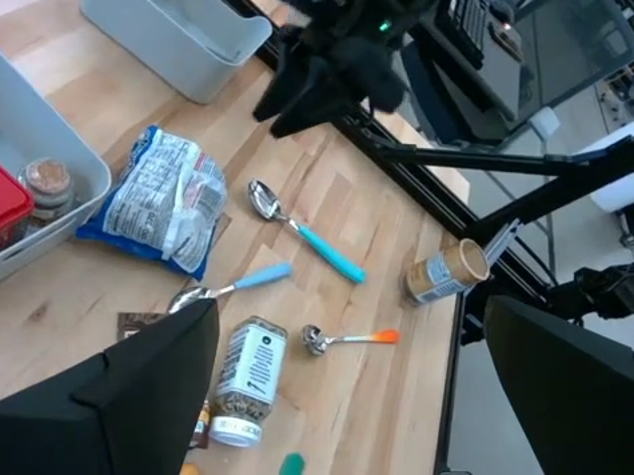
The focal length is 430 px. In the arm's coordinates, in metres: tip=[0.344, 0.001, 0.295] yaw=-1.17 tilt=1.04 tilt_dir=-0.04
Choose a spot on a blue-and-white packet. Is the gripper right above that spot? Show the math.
Blue-and-white packet: pixel (163, 186)
Going straight down, the gripper lands at: (89, 440)
Offset right in the image ≈ 0.001 m
Offset up in the image ≈ 0.210 m
Image right, in the arm's axes = (cos(yaw), sin(yaw)) = (cos(-1.17), sin(-1.17)) = (0.390, -0.921)
Image up, in the arm's axes = (-sin(yaw), cos(yaw)) = (0.921, 0.390)
Move = offset right × image right + offset up × image up = 0.001 × (0.390, -0.921) + 0.210 × (0.921, 0.390) = (0.194, 0.081) m
Target = tip + move = (0.344, 0.001) + (0.194, 0.081) = (0.538, 0.082) m
Distance to move = √(0.194² + 0.081²) = 0.210 m
Lined up (within 0.02 m)? 0.210 ≥ 0.02, so no
